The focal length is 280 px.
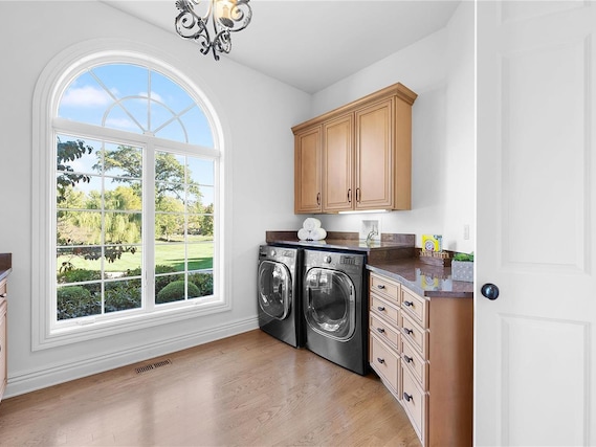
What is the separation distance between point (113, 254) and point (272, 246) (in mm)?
1484

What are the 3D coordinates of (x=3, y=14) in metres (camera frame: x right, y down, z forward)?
(-2.04, -1.45, 1.93)

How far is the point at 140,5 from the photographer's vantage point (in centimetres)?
231

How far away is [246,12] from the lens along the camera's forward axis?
2.32 metres

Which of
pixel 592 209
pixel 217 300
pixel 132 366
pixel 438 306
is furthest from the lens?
pixel 217 300

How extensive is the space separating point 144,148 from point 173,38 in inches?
43.3

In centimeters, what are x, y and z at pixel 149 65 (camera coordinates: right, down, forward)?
(-139, -148, 260)

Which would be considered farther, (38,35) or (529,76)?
(38,35)

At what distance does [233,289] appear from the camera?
121 inches

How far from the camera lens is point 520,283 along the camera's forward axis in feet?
3.83

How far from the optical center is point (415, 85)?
2.67 metres

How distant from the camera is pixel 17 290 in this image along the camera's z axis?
196cm

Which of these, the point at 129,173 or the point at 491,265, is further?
the point at 129,173

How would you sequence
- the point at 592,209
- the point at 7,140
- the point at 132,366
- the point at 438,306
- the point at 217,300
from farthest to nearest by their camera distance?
the point at 217,300 > the point at 132,366 > the point at 7,140 > the point at 438,306 > the point at 592,209

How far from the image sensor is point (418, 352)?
152cm

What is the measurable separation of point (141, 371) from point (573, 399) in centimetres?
269

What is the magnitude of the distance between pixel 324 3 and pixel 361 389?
9.83 ft

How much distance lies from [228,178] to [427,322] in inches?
92.9

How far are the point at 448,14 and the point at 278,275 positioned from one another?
278 centimetres

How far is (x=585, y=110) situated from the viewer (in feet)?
3.51

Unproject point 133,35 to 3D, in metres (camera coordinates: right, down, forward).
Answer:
(-1.44, -1.65, 2.44)

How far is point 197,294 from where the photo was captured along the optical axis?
2947 millimetres

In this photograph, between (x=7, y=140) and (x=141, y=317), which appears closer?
(x=7, y=140)
